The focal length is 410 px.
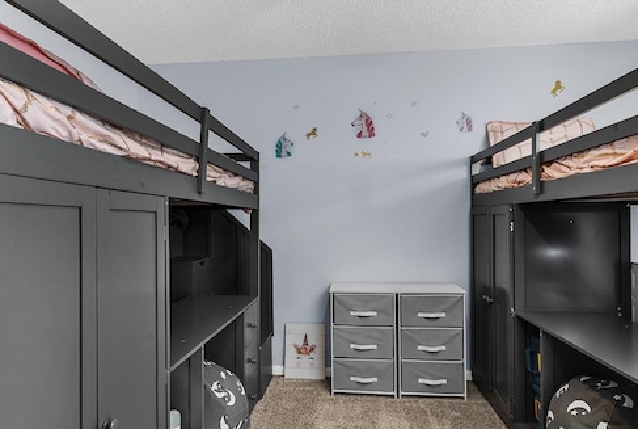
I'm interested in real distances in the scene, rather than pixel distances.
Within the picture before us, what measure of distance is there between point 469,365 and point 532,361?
933 mm

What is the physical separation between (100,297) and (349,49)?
276 centimetres

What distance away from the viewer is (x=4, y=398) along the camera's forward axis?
0.76 meters

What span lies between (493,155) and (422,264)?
97 centimetres

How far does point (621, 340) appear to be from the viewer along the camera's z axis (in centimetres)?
188

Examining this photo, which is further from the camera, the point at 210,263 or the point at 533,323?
the point at 210,263

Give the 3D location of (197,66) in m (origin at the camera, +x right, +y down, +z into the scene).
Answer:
(-1.02, -1.23, 3.45)

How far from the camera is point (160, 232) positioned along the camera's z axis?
1.43 m

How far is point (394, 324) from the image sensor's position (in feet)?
9.45

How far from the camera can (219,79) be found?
3437 millimetres

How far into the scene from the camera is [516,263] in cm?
243

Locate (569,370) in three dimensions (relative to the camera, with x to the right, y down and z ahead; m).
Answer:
(1.30, 0.82, 2.14)

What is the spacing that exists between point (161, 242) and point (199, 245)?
5.49ft

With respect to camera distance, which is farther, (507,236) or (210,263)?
(210,263)

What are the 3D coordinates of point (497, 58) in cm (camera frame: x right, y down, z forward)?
(137, -120, 326)

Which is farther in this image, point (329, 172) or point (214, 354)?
point (329, 172)

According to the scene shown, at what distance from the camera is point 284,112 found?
3.38 meters

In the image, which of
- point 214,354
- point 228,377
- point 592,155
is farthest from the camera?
point 214,354

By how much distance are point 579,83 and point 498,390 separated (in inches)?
92.7

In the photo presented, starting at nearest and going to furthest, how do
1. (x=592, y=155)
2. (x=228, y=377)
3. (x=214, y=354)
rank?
1. (x=592, y=155)
2. (x=228, y=377)
3. (x=214, y=354)

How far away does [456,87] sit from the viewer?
329 cm

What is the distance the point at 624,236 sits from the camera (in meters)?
2.40

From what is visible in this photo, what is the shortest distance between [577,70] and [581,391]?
2.49m
